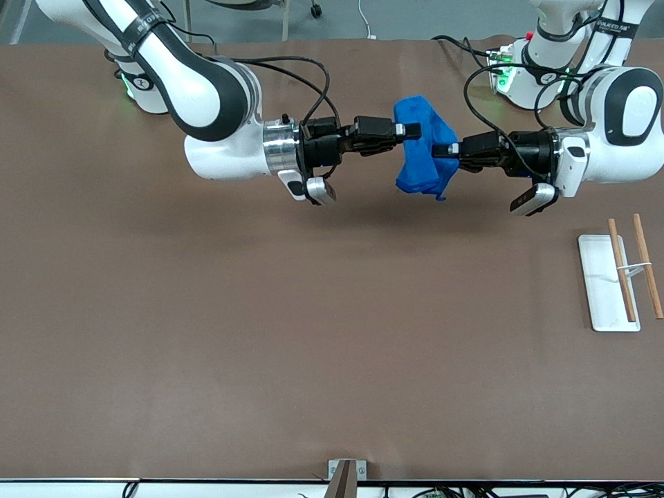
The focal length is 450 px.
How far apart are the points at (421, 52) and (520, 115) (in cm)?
35.2
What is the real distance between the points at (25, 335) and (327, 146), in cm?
91.9
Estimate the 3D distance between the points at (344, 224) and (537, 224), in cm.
49.7
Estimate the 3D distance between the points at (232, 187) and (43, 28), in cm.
221.7
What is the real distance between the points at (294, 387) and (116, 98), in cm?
97.7
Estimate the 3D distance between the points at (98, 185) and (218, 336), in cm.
55.3
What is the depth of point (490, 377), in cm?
102.9
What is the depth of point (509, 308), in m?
1.085
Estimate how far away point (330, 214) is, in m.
1.187
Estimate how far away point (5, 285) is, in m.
1.131
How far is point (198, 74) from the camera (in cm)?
56.1
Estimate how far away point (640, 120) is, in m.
0.661
